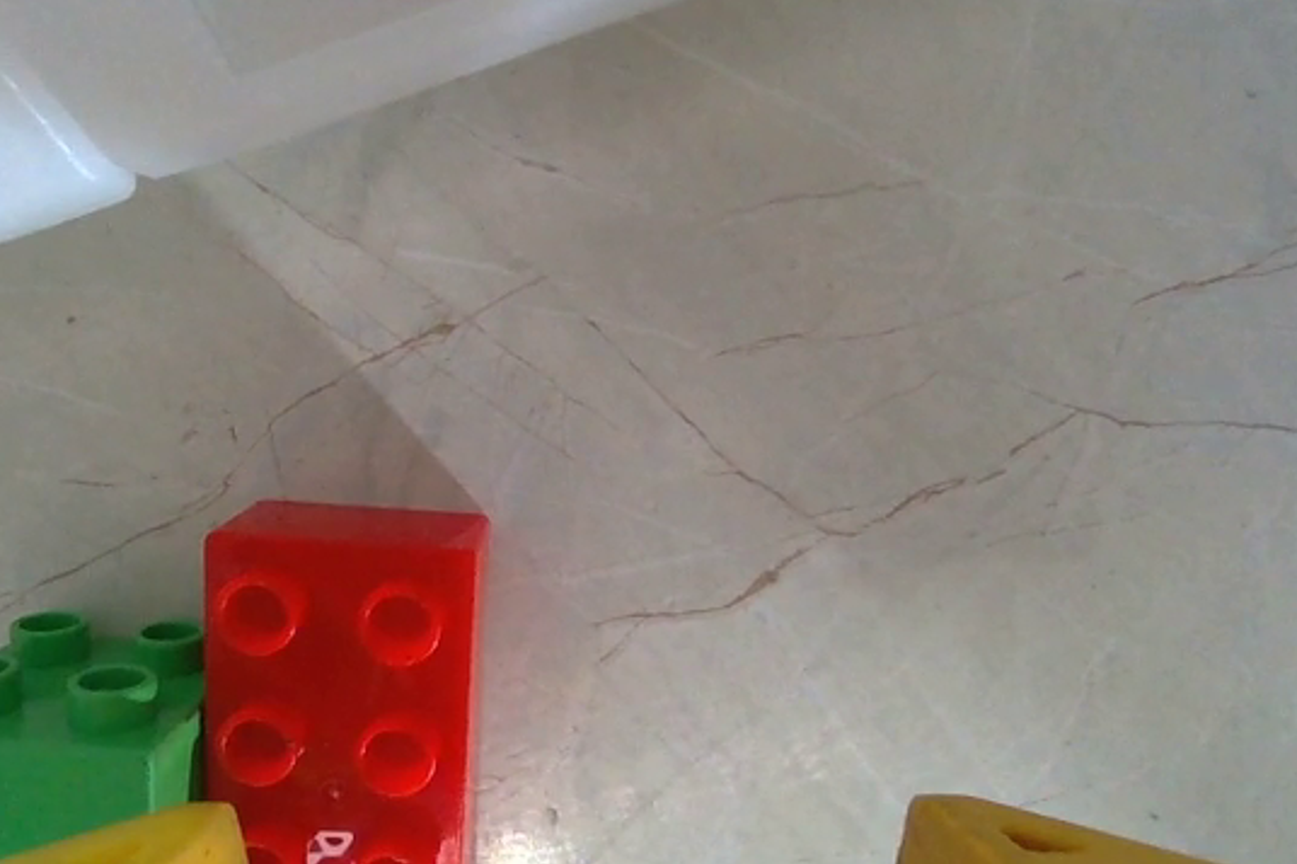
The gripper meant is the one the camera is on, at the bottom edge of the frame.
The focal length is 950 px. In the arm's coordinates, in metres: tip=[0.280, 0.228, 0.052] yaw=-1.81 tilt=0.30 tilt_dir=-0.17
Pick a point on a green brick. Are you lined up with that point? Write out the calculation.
Green brick: pixel (59, 734)
Where the gripper would land: (574, 704)
Offset right in the picture ≈ -0.055 m
Offset up in the picture ≈ 0.008 m, ignoring height (the point only appears below the landing spot because of the viewpoint)
Picture right, in the arm's axes = (cos(yaw), sin(yaw)) = (cos(-1.81), sin(-1.81)) = (-0.237, -0.972)
Picture up, in the arm's axes = (-sin(yaw), cos(yaw)) = (0.972, -0.237)
Move = offset right * picture right + offset up * picture up = -0.055 * (-0.237, -0.972) + 0.008 * (0.972, -0.237) = (0.021, 0.052) m
Goal = tip + move = (0.280, 0.228) + (0.021, 0.052) = (0.301, 0.280) m
Length of the move = sqrt(0.021^2 + 0.052^2) = 0.056 m
Lined up (within 0.02 m)? 0.056 >= 0.02, so no
